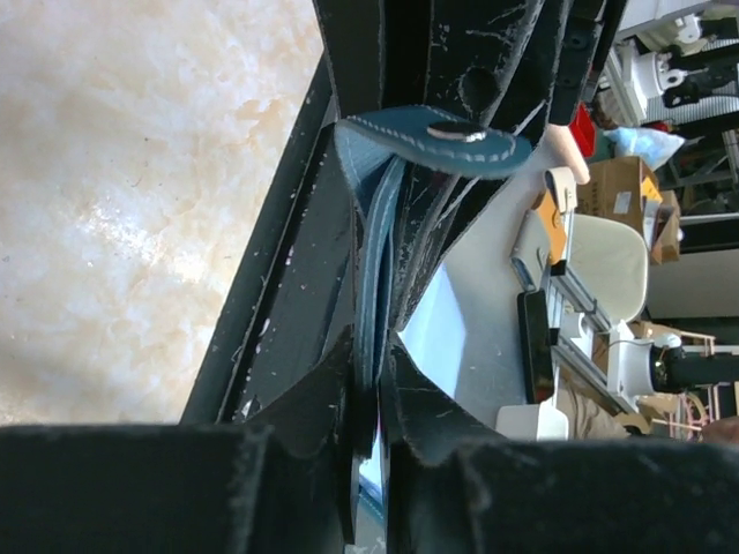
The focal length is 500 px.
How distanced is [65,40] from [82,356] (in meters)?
0.190

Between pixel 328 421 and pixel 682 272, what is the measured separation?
4.877 metres

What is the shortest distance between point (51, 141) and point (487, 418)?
1.816 ft

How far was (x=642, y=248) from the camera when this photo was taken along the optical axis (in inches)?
55.45

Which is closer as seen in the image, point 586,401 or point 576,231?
point 586,401

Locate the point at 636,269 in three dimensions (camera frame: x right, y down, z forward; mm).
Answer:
(738, -21, 1374)

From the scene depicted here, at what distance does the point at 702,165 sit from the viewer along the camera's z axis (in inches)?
191.43

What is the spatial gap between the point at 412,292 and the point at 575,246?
4.680ft

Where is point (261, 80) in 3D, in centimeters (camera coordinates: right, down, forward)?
(-8.9, -16.3, 41.1)

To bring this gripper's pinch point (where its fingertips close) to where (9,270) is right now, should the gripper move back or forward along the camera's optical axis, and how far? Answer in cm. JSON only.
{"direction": "forward", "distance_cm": 11.7}

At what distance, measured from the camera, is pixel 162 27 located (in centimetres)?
34.7

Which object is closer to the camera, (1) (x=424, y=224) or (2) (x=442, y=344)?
(1) (x=424, y=224)

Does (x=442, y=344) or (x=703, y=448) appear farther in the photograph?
(x=442, y=344)

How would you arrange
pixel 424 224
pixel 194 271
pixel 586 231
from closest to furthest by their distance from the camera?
pixel 424 224, pixel 194 271, pixel 586 231

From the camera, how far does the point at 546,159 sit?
2.851ft

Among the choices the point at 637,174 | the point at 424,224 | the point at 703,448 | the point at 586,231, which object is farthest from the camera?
the point at 637,174

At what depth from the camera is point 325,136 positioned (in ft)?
1.533

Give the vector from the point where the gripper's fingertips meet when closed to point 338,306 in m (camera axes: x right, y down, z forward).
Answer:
(-0.027, 0.007, 0.304)

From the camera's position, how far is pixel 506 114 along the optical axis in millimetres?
135

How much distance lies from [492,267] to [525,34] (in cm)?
60.9

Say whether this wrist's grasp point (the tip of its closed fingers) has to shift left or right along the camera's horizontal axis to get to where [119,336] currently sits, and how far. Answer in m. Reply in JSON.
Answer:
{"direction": "left", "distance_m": 0.155}

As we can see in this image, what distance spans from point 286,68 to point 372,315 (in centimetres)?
38.2

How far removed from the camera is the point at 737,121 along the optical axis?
397.8 centimetres

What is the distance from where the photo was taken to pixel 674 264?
4187mm

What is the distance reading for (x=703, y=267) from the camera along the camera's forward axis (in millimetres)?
4079

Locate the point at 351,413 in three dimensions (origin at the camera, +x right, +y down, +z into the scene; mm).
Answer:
(-4, 29, 108)

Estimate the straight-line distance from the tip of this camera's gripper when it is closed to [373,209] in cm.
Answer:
5.1
